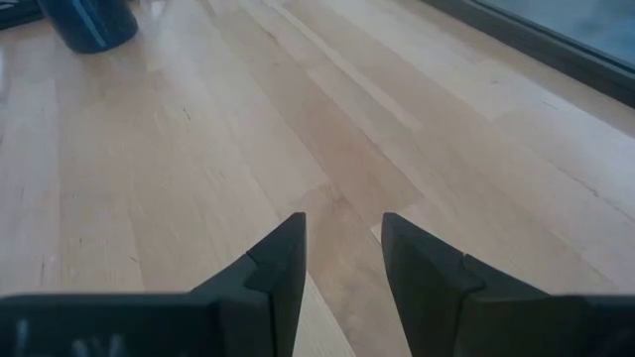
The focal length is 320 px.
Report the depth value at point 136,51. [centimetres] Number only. 39
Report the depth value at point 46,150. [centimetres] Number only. 29
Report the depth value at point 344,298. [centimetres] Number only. 19
